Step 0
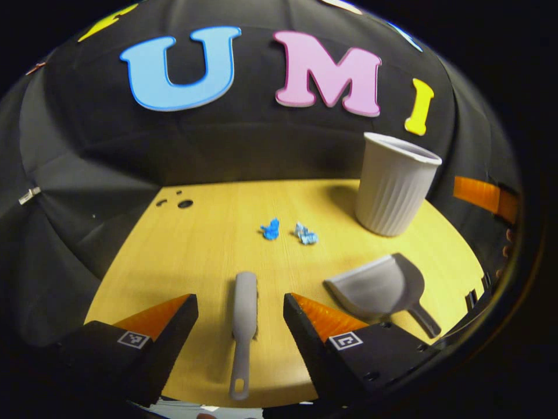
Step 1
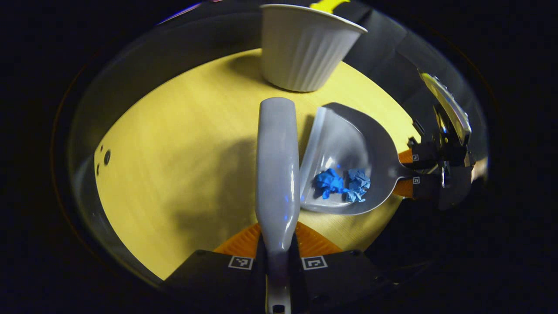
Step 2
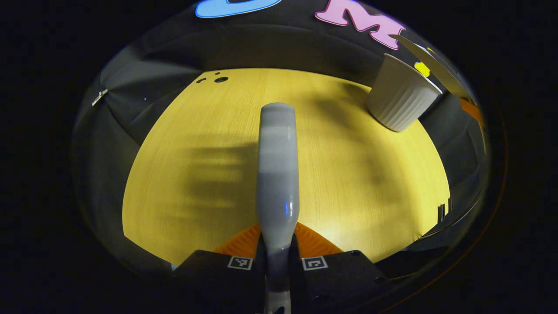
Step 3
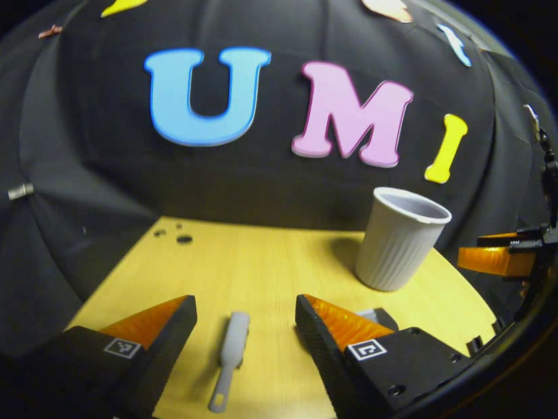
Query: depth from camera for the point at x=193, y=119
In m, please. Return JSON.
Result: {"estimate_m": 0.433}
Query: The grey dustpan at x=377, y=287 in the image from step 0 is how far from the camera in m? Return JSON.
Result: {"estimate_m": 0.308}
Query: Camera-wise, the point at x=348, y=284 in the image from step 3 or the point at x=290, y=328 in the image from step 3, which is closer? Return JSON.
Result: {"estimate": "point at x=290, y=328 in the image from step 3"}
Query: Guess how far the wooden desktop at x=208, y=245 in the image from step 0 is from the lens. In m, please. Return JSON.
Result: {"estimate_m": 0.408}
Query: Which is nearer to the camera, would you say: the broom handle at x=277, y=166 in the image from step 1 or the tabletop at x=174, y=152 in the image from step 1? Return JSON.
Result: {"estimate": "broom handle"}
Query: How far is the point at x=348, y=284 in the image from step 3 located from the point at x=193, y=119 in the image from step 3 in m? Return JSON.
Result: {"estimate_m": 0.585}
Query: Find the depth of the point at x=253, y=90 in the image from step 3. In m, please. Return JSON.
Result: {"estimate_m": 0.414}
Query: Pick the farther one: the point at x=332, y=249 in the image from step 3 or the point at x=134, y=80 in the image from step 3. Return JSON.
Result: {"estimate": "point at x=332, y=249 in the image from step 3"}
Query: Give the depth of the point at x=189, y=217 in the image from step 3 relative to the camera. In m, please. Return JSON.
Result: {"estimate_m": 0.584}
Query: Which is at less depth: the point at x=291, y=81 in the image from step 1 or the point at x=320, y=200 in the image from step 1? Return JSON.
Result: {"estimate": "point at x=320, y=200 in the image from step 1"}
